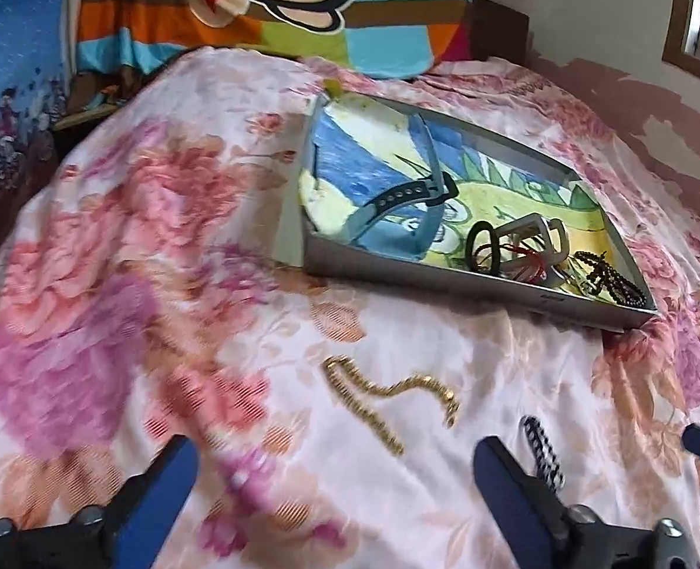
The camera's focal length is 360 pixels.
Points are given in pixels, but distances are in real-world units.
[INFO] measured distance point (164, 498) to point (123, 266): 17.1 cm
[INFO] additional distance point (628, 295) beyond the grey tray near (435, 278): 5.3 cm
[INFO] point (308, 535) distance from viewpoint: 11.4 cm
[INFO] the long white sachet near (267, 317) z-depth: Not in this picture
